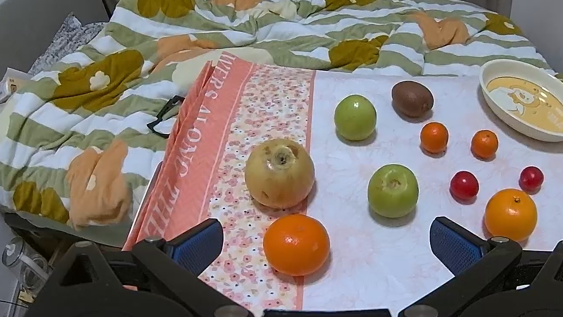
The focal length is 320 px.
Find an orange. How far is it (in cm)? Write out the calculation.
Location: (296, 241)
Edge pixels: (263, 245), (329, 245)
Size in pixels = 329 - 263 = 66 px
Actual size ≈ 5.8 cm
Distance = focal length * actual size / size in pixels = 320 * 5.8 / 66 = 28.1 cm
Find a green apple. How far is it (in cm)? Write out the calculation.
Location: (391, 190)
Edge pixels: (393, 164), (393, 217)
Size in pixels = 217 - 164 = 53 px
Actual size ≈ 5.2 cm
Distance = focal length * actual size / size in pixels = 320 * 5.2 / 53 = 31.4 cm
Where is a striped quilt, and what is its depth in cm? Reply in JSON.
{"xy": [70, 153], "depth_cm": 64.9}
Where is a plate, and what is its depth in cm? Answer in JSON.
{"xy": [531, 101], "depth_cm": 46.2}
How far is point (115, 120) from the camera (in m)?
0.73
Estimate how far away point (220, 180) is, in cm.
36.2
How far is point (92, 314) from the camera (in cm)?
5.0
